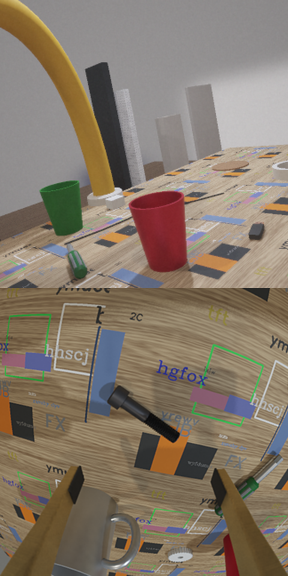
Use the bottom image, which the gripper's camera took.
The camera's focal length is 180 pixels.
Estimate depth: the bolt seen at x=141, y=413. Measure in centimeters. approximately 15.0 centimeters
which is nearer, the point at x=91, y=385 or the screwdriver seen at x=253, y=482 the point at x=91, y=385
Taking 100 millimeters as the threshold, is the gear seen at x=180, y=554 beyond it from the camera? yes
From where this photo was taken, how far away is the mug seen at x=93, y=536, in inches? approximately 6.2 inches
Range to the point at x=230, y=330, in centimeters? approximately 12.6 centimeters
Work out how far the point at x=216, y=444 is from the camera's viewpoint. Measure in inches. approximately 6.9 inches
